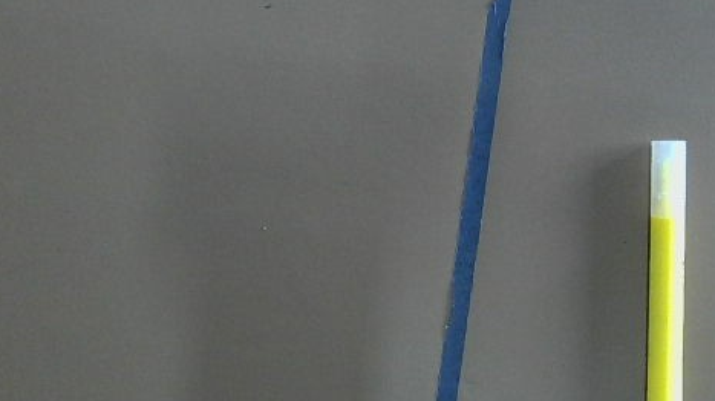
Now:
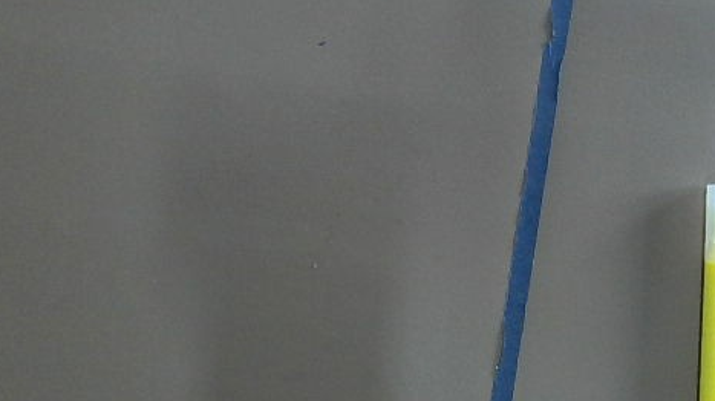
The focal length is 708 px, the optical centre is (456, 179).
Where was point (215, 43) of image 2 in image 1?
[162, 8]
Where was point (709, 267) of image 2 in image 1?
[655, 222]
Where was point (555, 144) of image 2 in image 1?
[501, 103]
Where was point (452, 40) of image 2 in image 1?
[397, 1]
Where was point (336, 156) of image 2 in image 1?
[284, 119]
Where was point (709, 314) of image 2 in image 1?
[656, 270]
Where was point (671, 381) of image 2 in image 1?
[620, 338]
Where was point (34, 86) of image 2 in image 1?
out of view
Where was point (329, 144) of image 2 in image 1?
[277, 107]
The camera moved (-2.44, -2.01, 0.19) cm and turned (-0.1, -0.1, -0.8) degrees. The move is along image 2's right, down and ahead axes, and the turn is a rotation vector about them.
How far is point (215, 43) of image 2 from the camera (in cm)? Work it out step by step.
Match in image 1: (162, 8)
Lens distortion: small
With the camera's turn undone = (162, 8) rotated by (0.1, 0.1, 0.8) degrees = (166, 3)
Disparity in x = 166 - 215 = -49 px
Pixels from centre = 166 - 456 = -290 px
Depth = (focal length * move right - pixels from centre * move ahead) / disparity = (708 * (-2.44) - (-290) * 0.19) / (-49) = (-1727.52 - (-55.1)) / (-49) = -1672.42 / (-49) = 34.1 cm
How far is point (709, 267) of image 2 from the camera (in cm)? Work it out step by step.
Match in image 1: (655, 222)
Lens distortion: small
With the camera's turn undone = (655, 222) rotated by (0.1, 0.1, 0.8) degrees = (656, 224)
Disparity in x = 656 - 709 = -53 px
Pixels from centre = 656 - 456 = 200 px
Depth = (focal length * move right - pixels from centre * move ahead) / disparity = (708 * (-2.44) - 200 * 0.19) / (-53) = (-1727.52 - 38) / (-53) = -1765.52 / (-53) = 33.3 cm
